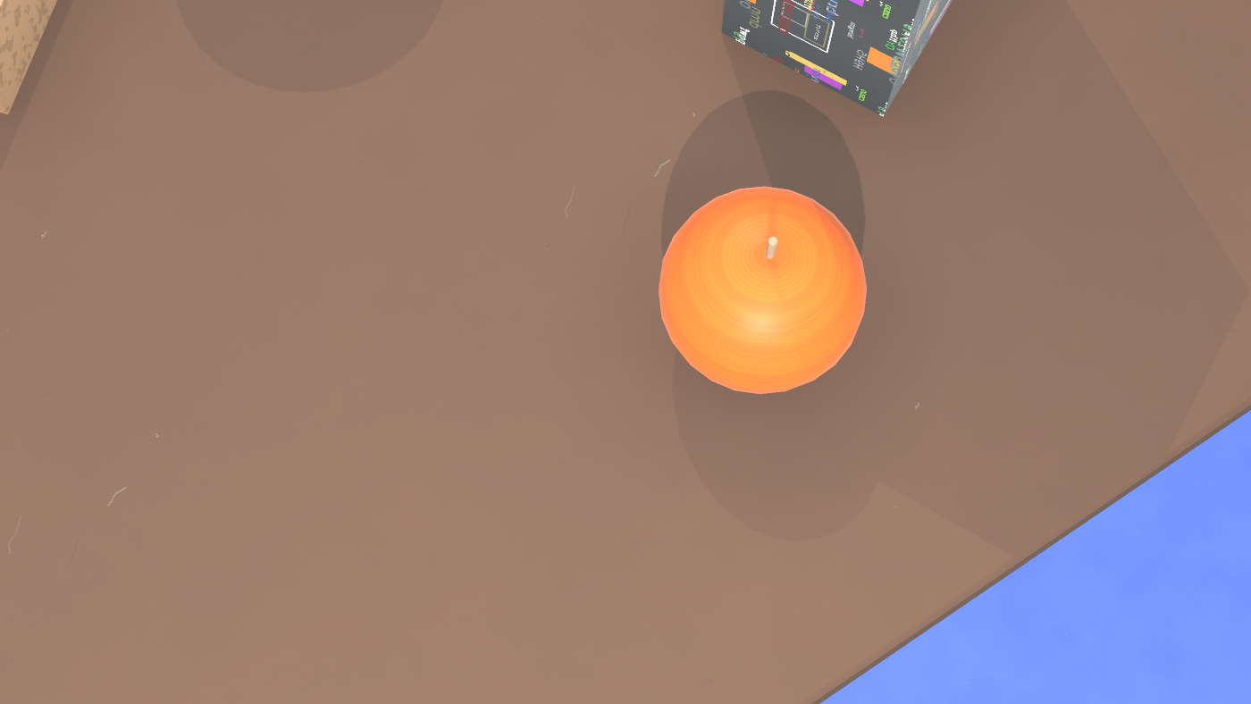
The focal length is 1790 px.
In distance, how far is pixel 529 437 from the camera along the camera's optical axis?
54.2cm

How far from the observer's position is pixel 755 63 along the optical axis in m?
0.583

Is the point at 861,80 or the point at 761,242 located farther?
the point at 861,80

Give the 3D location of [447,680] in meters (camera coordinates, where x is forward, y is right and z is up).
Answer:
(0.518, -0.052, -0.095)

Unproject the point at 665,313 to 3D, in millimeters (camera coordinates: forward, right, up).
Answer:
(520, 12, 11)

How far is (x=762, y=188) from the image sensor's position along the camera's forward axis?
519mm

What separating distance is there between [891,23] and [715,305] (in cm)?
10.2

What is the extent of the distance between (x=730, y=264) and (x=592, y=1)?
0.134 m

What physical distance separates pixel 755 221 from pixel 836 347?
0.044 meters

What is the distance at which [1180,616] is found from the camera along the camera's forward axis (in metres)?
1.411

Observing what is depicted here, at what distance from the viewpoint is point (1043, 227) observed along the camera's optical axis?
1.855ft

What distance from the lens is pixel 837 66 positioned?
564 mm

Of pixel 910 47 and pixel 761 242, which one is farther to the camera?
pixel 910 47

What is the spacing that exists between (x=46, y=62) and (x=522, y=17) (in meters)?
0.155

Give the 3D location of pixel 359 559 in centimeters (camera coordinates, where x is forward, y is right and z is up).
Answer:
(52.9, -7.9, -6.2)

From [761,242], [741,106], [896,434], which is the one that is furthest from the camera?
[741,106]

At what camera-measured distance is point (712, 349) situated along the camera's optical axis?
50.8 cm

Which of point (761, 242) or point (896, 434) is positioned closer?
point (761, 242)

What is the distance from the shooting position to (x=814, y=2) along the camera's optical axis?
53.8 cm

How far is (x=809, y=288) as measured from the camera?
500mm

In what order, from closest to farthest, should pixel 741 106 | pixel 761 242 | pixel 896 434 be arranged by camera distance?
1. pixel 761 242
2. pixel 896 434
3. pixel 741 106

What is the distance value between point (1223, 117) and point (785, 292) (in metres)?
0.179

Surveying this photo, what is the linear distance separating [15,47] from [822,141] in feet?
0.850
